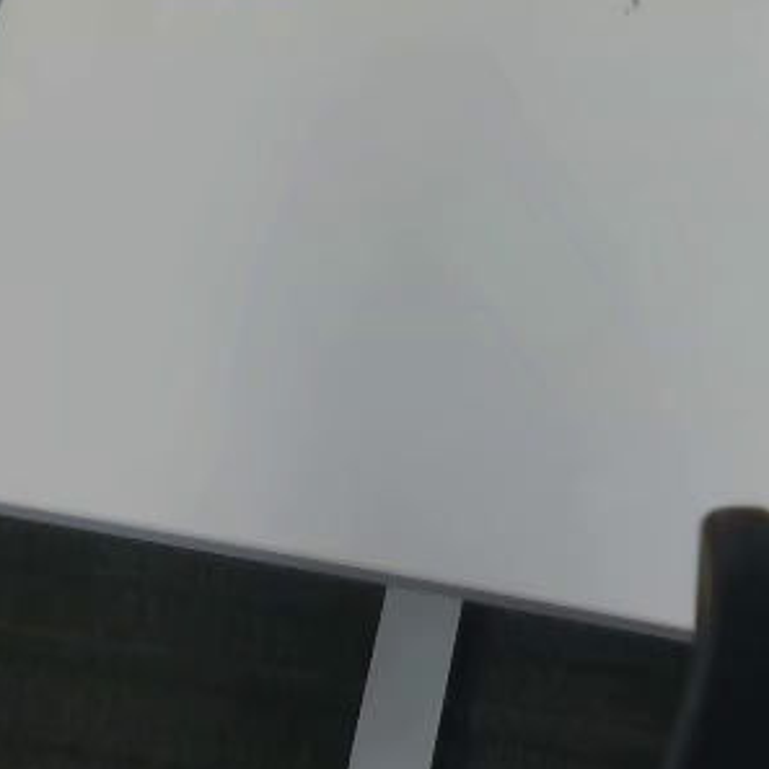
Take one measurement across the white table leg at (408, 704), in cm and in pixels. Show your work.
True size ≈ 6.7 cm
Edges: (364, 696), (440, 711)
Size in pixels = √((440 − 364)² + (711 − 696)²) = 77 px
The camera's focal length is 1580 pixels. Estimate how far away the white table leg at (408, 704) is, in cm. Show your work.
Distance from the camera = focal length × true size / size in pixels = 1580 × 6.7 / 77 = 137.5 cm
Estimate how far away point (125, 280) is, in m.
0.52
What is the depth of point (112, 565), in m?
1.46
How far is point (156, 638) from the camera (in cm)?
143.1
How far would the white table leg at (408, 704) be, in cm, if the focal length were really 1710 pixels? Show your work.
Distance from the camera = focal length × true size / size in pixels = 1710 × 6.7 / 77 = 148.8 cm
